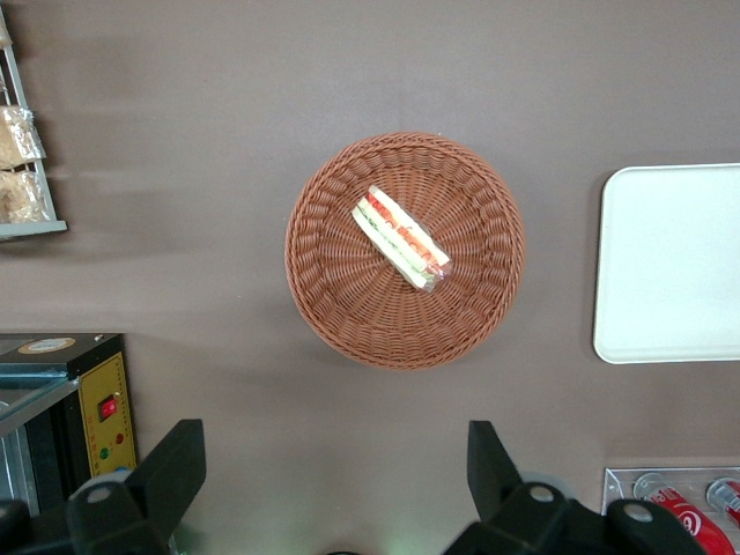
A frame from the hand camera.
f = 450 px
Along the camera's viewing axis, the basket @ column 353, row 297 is 60.3 cm out.
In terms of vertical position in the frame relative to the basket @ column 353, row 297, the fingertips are further down.
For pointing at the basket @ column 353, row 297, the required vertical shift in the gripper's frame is down.
